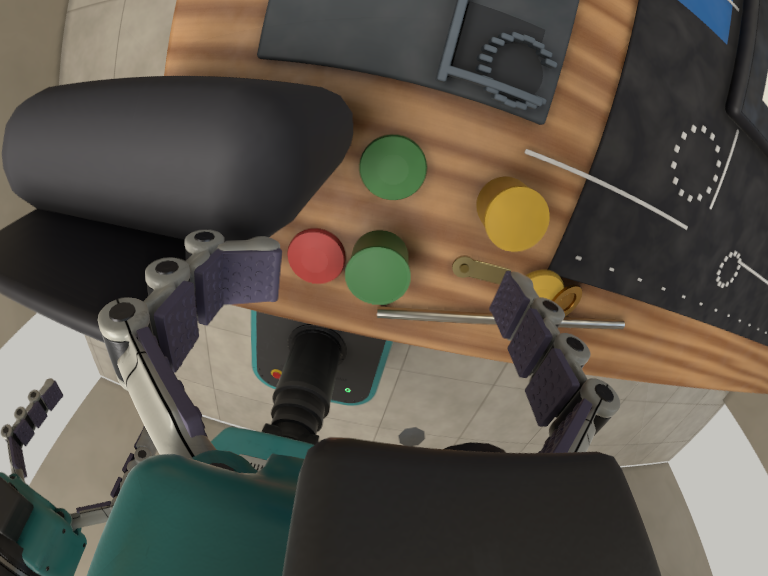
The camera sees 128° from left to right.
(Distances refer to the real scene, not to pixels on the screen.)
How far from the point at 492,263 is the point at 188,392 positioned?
1890 millimetres

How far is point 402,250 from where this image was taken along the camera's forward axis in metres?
0.34

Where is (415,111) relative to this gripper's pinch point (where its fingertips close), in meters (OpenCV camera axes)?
(0.029, -0.156, 0.143)

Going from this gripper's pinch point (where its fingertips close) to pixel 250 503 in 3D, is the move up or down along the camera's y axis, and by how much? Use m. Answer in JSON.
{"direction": "down", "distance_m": 0.035}

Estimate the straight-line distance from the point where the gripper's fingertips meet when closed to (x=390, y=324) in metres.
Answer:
0.28

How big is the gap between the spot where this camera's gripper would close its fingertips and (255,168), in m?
0.07

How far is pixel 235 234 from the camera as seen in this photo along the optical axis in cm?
13.4

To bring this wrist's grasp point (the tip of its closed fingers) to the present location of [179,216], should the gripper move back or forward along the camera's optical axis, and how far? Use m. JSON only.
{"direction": "back", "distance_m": 0.025}

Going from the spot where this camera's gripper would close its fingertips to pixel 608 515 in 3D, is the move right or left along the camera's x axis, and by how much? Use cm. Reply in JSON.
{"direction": "right", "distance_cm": 1.9}

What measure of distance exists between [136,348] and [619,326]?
50.3cm

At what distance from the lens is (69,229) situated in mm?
128

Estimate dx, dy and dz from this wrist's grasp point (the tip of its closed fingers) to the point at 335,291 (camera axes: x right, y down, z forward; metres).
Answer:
(-0.056, 0.013, 0.249)

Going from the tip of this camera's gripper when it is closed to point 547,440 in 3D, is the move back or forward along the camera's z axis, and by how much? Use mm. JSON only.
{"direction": "back", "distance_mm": 58}

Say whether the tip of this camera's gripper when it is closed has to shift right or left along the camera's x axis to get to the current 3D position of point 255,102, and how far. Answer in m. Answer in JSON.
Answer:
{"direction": "left", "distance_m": 0.050}

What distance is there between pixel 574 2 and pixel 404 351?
132.2 cm

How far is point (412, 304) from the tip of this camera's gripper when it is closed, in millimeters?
258

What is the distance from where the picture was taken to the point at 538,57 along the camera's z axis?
243mm

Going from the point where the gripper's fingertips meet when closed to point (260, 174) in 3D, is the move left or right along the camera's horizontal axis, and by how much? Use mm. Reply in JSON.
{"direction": "left", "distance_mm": 47}

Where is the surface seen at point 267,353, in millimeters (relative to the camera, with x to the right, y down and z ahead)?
(-404, 227, 1137)

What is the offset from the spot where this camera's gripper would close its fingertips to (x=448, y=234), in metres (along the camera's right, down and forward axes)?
(0.068, -0.047, 0.206)
